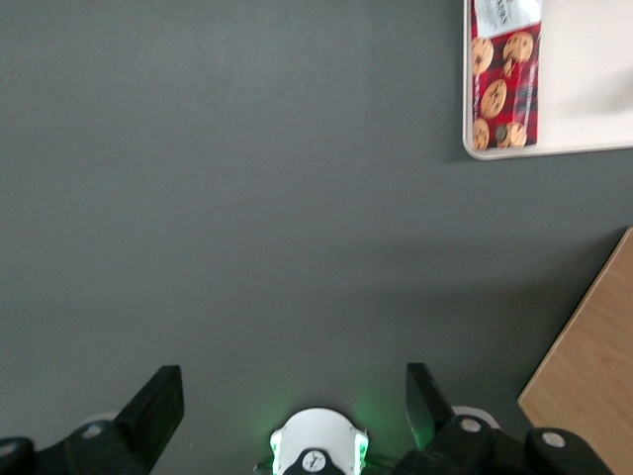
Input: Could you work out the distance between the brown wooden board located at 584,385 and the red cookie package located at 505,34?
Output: 50.3 cm
